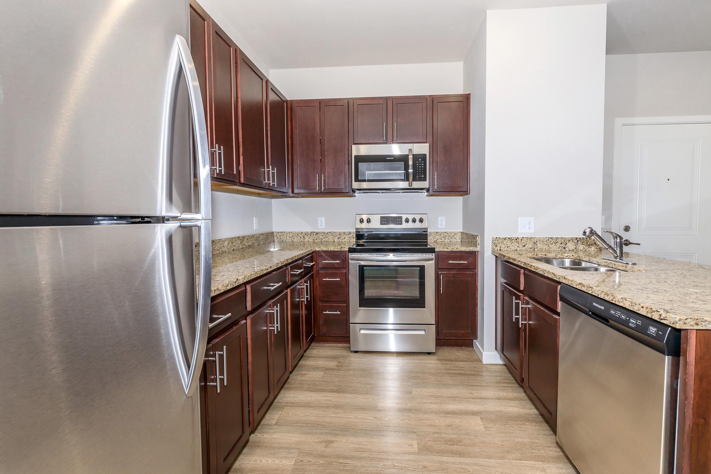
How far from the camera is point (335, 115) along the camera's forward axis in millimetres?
3311

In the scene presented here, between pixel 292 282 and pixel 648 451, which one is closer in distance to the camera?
pixel 648 451

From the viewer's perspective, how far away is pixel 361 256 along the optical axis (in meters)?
3.02

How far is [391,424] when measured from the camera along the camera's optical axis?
196 cm

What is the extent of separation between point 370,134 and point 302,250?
131 centimetres

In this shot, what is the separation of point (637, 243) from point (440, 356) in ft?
6.36

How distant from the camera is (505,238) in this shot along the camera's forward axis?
2.73 metres

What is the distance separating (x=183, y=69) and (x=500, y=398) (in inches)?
97.2

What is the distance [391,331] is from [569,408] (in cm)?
159

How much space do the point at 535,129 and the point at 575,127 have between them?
0.98 feet

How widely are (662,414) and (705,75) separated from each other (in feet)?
12.8

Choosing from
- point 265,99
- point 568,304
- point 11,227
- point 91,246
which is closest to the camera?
point 11,227

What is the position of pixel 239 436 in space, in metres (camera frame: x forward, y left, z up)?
(1.64, 0.57, -0.97)

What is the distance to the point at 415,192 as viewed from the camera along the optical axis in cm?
331

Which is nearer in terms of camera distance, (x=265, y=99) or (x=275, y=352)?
(x=275, y=352)

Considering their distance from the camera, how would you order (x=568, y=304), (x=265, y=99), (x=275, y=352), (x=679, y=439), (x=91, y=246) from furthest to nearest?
(x=265, y=99) → (x=275, y=352) → (x=568, y=304) → (x=679, y=439) → (x=91, y=246)

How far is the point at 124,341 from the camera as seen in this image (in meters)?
0.67

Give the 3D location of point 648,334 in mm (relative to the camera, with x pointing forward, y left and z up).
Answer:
(1052, -914, -304)

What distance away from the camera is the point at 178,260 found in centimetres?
81

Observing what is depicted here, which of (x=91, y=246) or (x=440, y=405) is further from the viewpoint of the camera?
(x=440, y=405)

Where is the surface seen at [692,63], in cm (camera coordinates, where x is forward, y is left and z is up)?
(325, -324, 167)

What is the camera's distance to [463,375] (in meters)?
2.56

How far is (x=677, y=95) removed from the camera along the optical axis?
326cm
